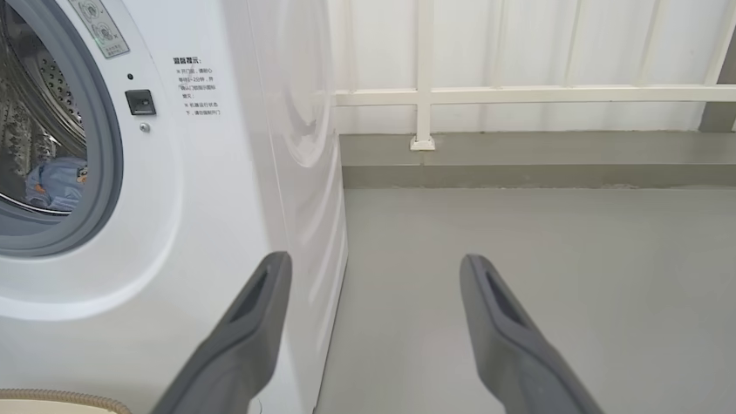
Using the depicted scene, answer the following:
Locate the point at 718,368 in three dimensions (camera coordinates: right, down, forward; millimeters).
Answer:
(499, 230, 605)

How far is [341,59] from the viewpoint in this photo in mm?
1086

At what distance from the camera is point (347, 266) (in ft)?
2.803

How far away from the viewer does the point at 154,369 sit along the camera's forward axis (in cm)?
50.3

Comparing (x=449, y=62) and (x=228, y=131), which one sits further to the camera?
(x=449, y=62)

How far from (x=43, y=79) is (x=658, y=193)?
1.289 meters

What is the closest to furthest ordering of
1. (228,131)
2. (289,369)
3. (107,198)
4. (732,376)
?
(228,131)
(107,198)
(289,369)
(732,376)

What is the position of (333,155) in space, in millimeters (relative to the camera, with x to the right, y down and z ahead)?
(-55, -84, 684)

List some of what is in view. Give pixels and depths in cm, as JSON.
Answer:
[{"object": "white railing", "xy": [589, 95], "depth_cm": 107.4}]

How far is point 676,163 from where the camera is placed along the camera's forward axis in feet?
3.359

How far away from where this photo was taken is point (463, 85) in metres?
1.129

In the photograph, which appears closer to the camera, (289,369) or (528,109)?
(289,369)

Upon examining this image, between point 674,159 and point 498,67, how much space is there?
48.7 centimetres

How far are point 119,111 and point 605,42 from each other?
111.4cm

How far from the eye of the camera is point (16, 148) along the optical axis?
59.2 centimetres

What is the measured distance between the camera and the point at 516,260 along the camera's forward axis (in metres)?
0.856

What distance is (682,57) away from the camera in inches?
41.56

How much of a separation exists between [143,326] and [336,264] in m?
0.315
